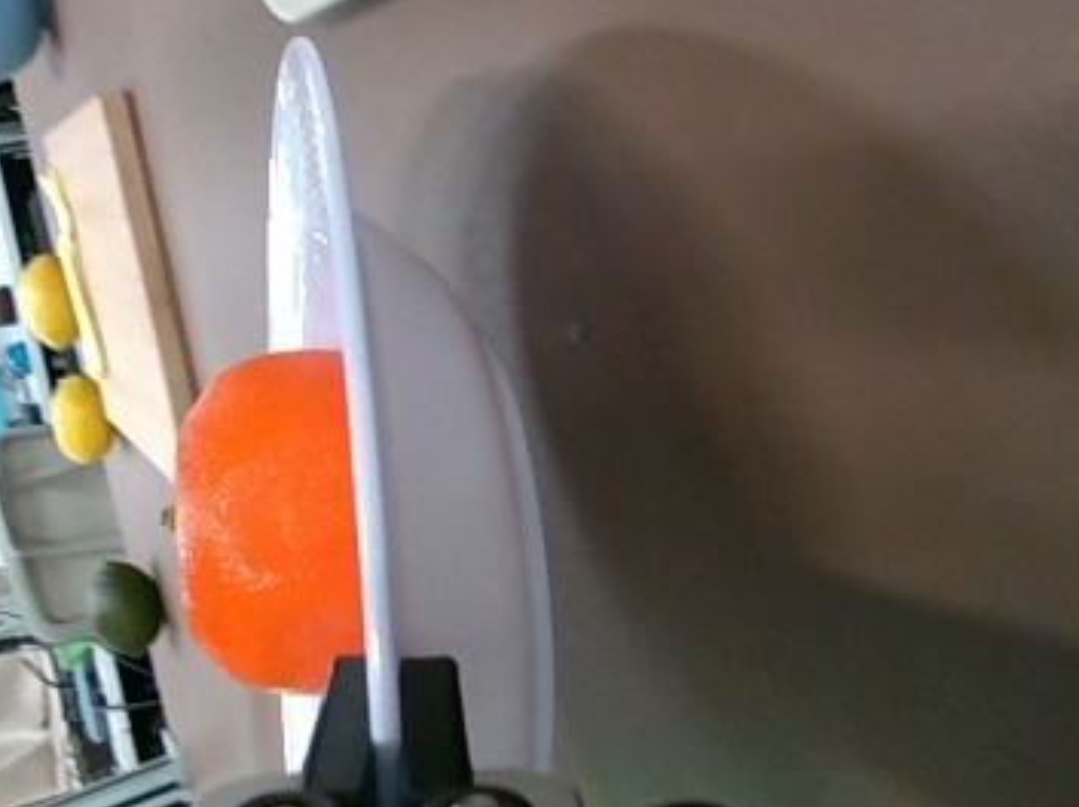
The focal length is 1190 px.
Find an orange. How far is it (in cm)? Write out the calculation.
Location: (267, 533)
Opposite edges: (252, 358), (278, 690)
Size in the image = √((278 − 252)² + (690 − 358)²) = 333 px
True size ≈ 6.0 cm
Distance from the camera = focal length × true size ÷ size in the image = 1190 × 6.0 ÷ 333 = 21.4 cm
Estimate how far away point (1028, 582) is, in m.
0.162
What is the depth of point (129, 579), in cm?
107.8
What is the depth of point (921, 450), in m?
0.175
